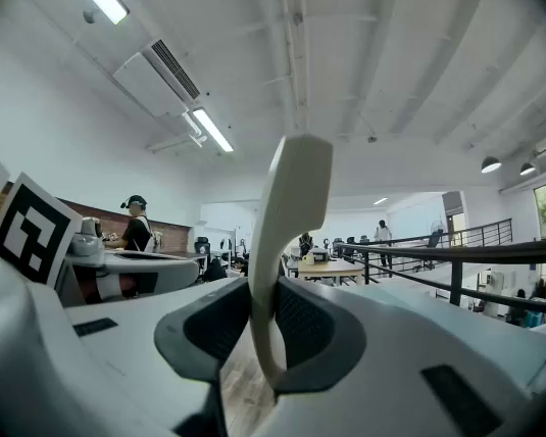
[request] What's the as-the-crow-flies distance from the surface at (301, 66) to the surface at (161, 194)? (Unit: m) Number only.
[reply] 3.76
[request] How far is the surface at (164, 251) located from the surface at (345, 87)? (Unit: m) Number only.
[reply] 5.10
[request] Report the depth value at the surface at (345, 87). (Unit: m) Number only.
[reply] 2.04
[request] Which one's nearer, the surface at (301, 66) or the surface at (190, 188)?
[reply] surface at (301, 66)
[request] Work out how far the surface at (161, 194) is from the camera's viewpoint. (Unit: m) Number only.
[reply] 3.05
[request] I need to know: is the surface at (270, 156) over 6 m from the camera? (Y/N)
[reply] N
